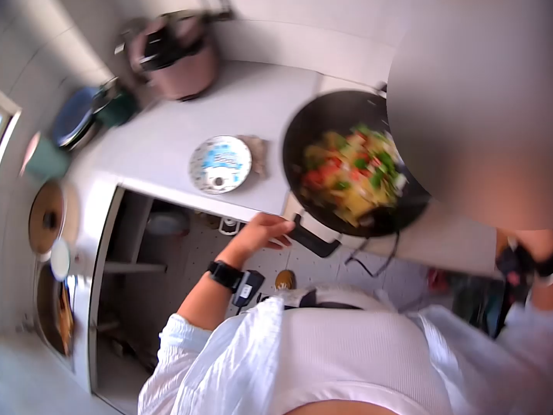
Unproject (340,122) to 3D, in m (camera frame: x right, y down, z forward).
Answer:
(0.167, -0.224, 0.580)

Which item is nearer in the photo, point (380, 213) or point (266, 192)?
point (380, 213)

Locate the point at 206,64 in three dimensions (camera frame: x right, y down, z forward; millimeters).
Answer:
(-232, -467, 648)

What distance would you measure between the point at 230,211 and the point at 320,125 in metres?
0.356

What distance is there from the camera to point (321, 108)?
0.580 metres

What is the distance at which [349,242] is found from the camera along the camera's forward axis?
1.206 m

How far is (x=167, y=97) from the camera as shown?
0.721 meters

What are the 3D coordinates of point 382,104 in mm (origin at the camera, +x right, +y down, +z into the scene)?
(271, -268, 527)

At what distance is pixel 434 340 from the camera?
197mm

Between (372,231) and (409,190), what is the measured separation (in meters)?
0.143

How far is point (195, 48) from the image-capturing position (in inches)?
22.35

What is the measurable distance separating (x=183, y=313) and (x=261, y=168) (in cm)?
44.6

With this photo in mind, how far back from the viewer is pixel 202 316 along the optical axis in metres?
0.345

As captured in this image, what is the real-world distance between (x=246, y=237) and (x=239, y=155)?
1.125 ft

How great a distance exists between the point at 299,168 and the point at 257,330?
1.301 ft

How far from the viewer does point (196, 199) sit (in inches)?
27.58

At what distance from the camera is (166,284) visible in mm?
1321

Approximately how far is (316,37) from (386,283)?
124.8 cm

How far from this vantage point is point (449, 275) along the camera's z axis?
1.074 meters

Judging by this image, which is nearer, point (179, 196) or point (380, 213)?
point (380, 213)
